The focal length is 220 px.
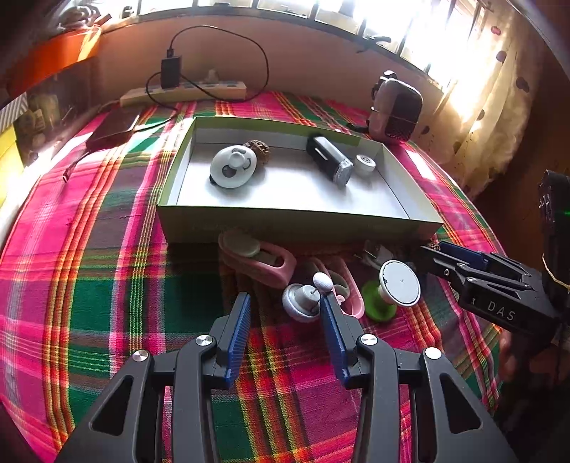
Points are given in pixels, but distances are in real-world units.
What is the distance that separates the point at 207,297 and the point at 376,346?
9.7 centimetres

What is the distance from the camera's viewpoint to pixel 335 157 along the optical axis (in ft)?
0.689

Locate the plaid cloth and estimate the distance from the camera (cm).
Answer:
(107, 285), 10.8 cm

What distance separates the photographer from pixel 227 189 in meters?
0.183

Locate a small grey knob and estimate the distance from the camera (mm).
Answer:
(303, 297), 112 mm

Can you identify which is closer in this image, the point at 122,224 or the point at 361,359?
the point at 361,359

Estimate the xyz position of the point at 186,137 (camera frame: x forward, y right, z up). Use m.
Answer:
(0.170, -0.090, 0.095)

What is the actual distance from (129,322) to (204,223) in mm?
79

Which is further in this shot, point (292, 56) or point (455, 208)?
point (292, 56)

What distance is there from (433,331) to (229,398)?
0.519ft

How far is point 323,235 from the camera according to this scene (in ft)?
0.521

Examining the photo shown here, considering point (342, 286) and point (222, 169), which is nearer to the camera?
point (342, 286)

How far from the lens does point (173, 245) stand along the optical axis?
0.139 m

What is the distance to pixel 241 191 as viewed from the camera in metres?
0.184

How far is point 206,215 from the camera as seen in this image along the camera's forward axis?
0.125 metres

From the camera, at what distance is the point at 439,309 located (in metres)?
0.154

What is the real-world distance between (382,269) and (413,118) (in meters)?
0.378

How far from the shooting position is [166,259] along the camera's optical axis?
0.433 ft

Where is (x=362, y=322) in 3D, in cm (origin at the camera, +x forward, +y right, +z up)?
(13.5, 5.3, -5.4)
